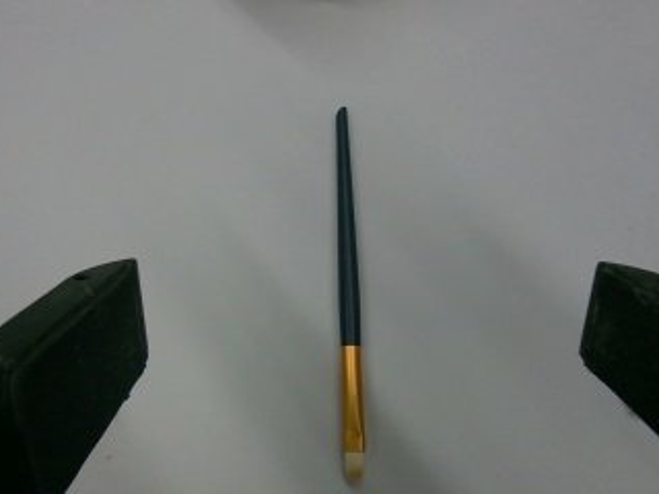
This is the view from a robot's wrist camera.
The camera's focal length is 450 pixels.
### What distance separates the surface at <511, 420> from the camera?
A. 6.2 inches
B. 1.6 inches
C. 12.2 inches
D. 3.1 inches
A. 6.2 inches

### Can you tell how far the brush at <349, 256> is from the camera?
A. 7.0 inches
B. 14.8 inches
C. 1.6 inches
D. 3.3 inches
A. 7.0 inches

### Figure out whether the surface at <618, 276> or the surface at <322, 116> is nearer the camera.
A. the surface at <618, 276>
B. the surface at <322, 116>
A. the surface at <618, 276>

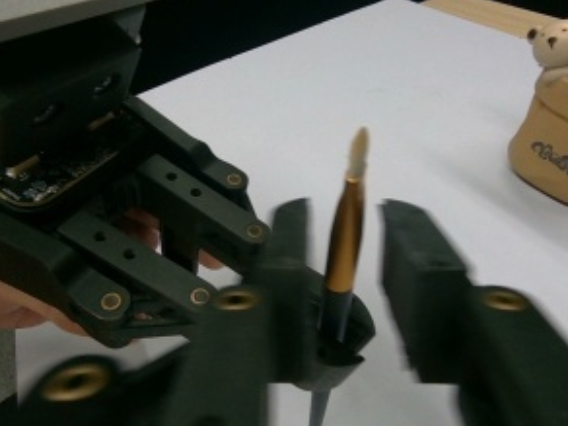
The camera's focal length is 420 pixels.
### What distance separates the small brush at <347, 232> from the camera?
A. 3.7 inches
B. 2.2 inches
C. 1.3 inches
A. 3.7 inches

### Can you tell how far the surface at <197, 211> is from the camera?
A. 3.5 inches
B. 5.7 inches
B. 5.7 inches

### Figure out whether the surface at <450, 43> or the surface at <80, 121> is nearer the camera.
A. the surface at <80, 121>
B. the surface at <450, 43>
A. the surface at <80, 121>

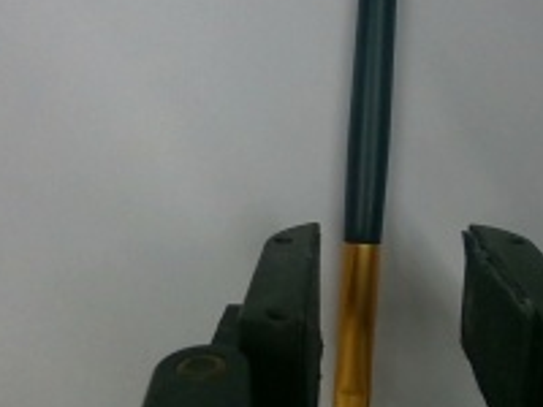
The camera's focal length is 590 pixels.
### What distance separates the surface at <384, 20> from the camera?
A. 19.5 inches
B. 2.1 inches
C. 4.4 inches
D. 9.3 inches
C. 4.4 inches

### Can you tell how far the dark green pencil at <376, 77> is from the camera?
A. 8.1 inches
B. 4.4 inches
B. 4.4 inches

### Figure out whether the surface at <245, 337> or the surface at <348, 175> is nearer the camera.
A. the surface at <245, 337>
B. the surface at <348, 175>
A. the surface at <245, 337>

